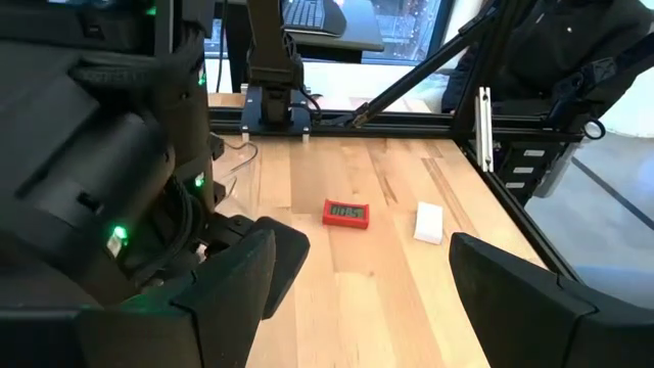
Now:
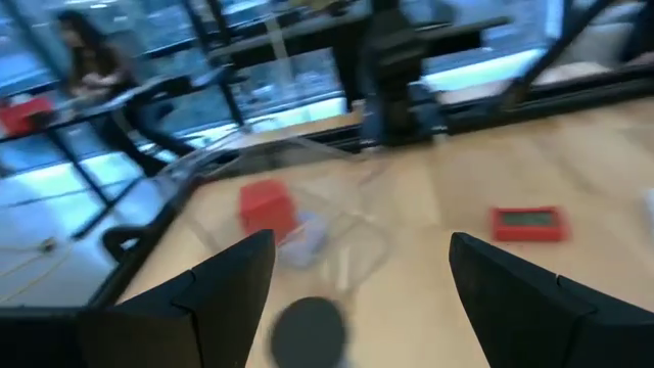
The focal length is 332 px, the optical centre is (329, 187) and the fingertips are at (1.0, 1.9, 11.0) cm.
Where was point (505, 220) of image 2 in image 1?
[332, 210]
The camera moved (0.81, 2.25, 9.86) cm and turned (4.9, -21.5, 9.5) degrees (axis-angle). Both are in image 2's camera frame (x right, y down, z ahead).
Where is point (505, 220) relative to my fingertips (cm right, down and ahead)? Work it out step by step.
In image 1: (332, 210)
Lens distortion: small
Corrected for the turn = (332, 210) rotated by (-4.9, 21.5, -9.5) degrees = (470, 230)
Disparity in x = 470 − 505 = -35 px
Pixels from centre = 470 − 329 = 141 px
Depth = (focal length × move right − pixels from centre × move ahead) / disparity = (332 × 0.81 − 141 × 9.86) / (-35) = (268.92 − 1390.26) / (-35) = -1121.34 / (-35) = 32.0 cm
Right of the camera = (x − centre x) × depth / focal length = (505 − 329) × 32.0 / 332 = 17.0 cm
Down from the camera = (y − centre y) × depth / focal length = (220 − 187) × 32.0 / 332 = 3.2 cm
From the fingertips = (right, down, depth) − fingertips = (17.0, 3.2, 32.0) − (1.0, 1.9, 11.0) = (16.0, 1.3, 21.0) cm
Would closing now pinch that exact spot? no
